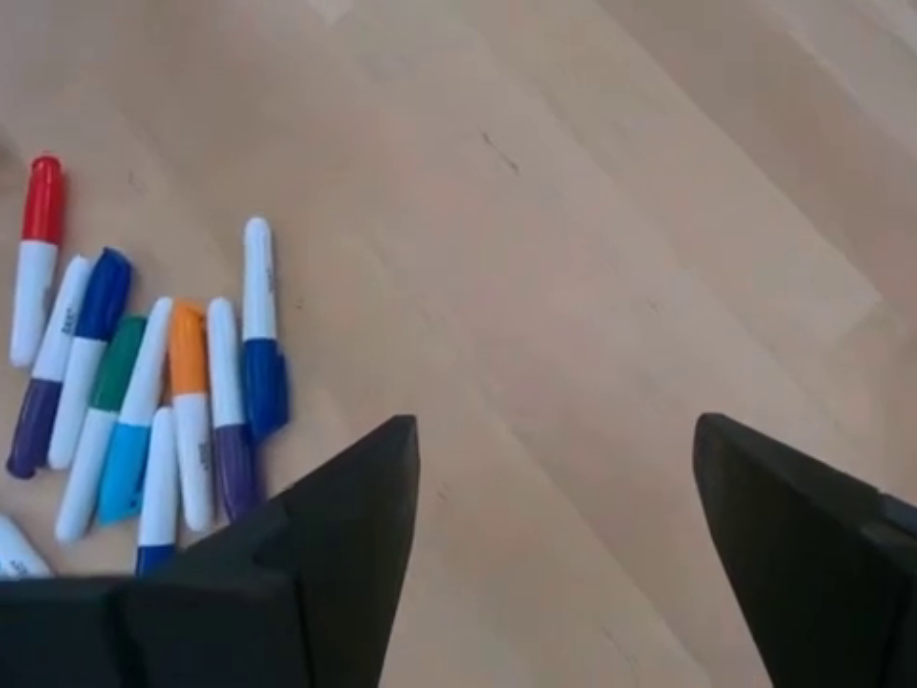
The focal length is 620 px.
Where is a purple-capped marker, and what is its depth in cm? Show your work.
Location: (35, 427)
Edge pixels: (22, 478), (75, 257)
Size in pixels = √((75 - 22)² + (478 - 257)²) = 227 px
Real size ≈ 8.8 cm
Depth = focal length · real size / size in pixels = 620 · 8.8 / 227 = 24.0 cm
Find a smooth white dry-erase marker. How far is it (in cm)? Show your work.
Location: (132, 432)
Edge pixels: (114, 523), (155, 303)
Size in pixels = √((155 - 114)² + (523 - 303)²) = 224 px
Real size ≈ 8.4 cm
Depth = focal length · real size / size in pixels = 620 · 8.4 / 224 = 23.2 cm
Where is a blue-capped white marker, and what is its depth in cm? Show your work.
Location: (264, 364)
Edge pixels: (254, 216), (269, 436)
Size in pixels = √((269 - 254)² + (436 - 216)²) = 221 px
Real size ≈ 8.7 cm
Depth = focal length · real size / size in pixels = 620 · 8.7 / 221 = 24.4 cm
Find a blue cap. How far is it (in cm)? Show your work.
Location: (107, 293)
Edge pixels: (94, 338), (118, 252)
Size in pixels = √((118 - 94)² + (338 - 252)²) = 89 px
Real size ≈ 3.6 cm
Depth = focal length · real size / size in pixels = 620 · 3.6 / 89 = 25.1 cm
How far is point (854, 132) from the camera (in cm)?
24.5
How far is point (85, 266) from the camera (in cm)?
24.9
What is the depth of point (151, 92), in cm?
26.9
